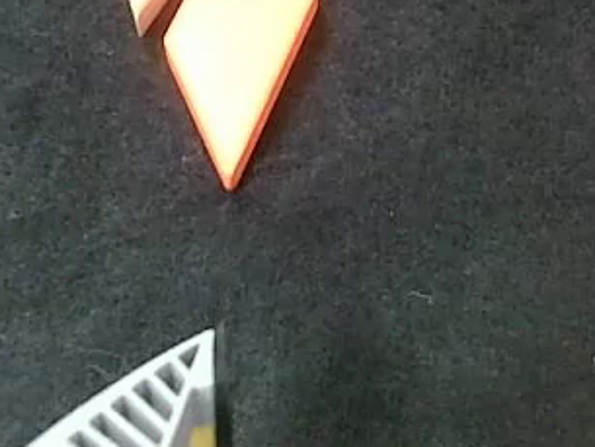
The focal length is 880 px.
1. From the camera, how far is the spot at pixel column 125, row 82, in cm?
Estimated at 18.5 centimeters.
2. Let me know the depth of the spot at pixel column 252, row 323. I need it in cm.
It's 16.8 centimeters away.
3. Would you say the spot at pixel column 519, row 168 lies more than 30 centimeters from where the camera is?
no
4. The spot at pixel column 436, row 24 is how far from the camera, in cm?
It's about 19.4 centimeters away.
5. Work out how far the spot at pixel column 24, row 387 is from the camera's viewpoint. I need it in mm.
Roughly 162 millimeters.
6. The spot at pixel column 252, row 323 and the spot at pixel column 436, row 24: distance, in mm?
That's roughly 78 millimeters.
